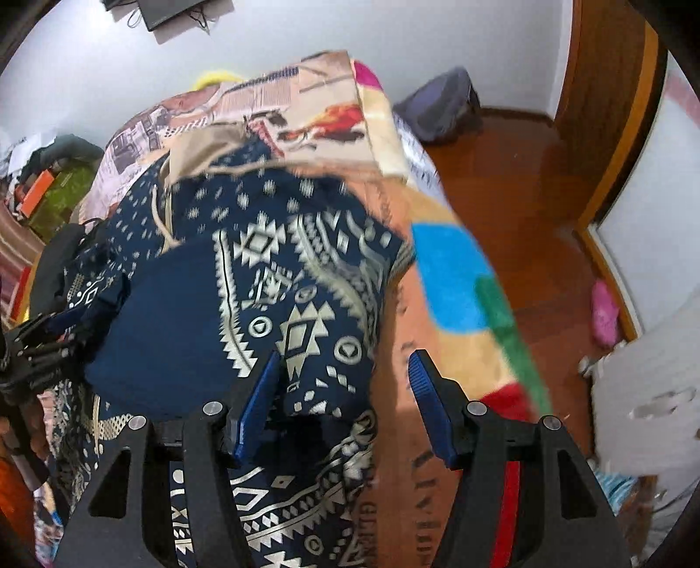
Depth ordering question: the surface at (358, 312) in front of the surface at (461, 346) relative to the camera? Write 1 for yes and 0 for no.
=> 1
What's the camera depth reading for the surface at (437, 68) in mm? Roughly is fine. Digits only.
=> 1015
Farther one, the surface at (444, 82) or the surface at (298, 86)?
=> surface at (444, 82)
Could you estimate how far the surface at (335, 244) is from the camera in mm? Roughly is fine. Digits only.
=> 175
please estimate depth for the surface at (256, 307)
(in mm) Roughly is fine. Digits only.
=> 150
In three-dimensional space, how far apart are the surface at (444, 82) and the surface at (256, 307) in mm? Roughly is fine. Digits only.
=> 1330
